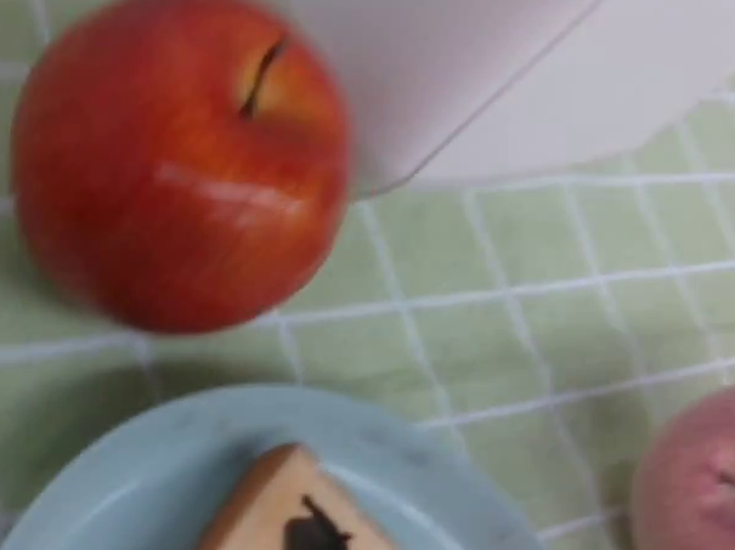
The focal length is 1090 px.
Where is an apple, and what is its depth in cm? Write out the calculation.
Location: (180, 157)
Edge pixels: (11, 159), (351, 159)
Size in the image = 351 − 11 = 340 px
Real size ≈ 7.6 cm
Distance from the camera = focal length × real size ÷ size in the image = 1090 × 7.6 ÷ 340 = 24.4 cm
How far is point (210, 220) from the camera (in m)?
0.23
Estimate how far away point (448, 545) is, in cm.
31.0
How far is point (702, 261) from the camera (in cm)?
48.0
